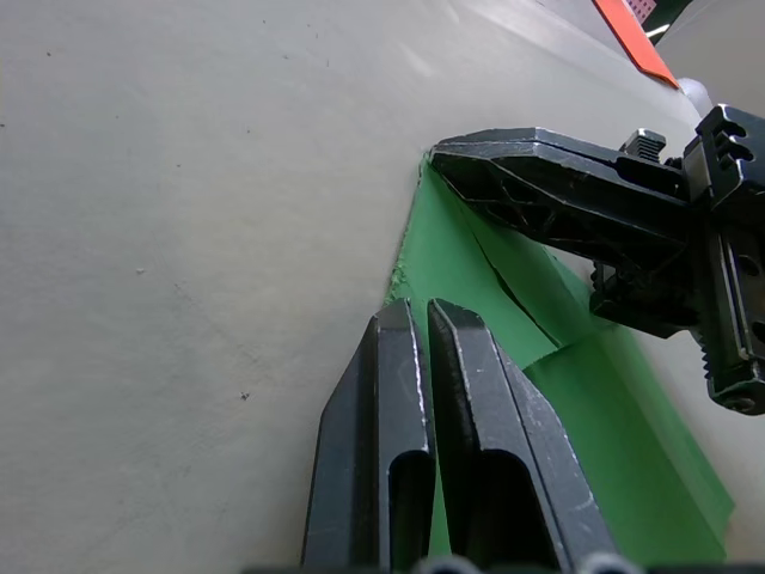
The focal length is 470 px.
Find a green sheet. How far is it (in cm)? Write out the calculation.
Position in the image: (665, 514)
Opposite edges: (412, 210), (722, 546)
Size in pixels = sqrt((722 - 412)^2 + (546 - 210)^2) = 457 px
Real size: about 13.8 cm
Distance = focal length * real size / size in pixels = 470 * 13.8 / 457 = 14.2 cm
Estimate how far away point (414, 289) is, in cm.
11.7
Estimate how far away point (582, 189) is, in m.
0.13
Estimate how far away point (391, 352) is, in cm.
7.3
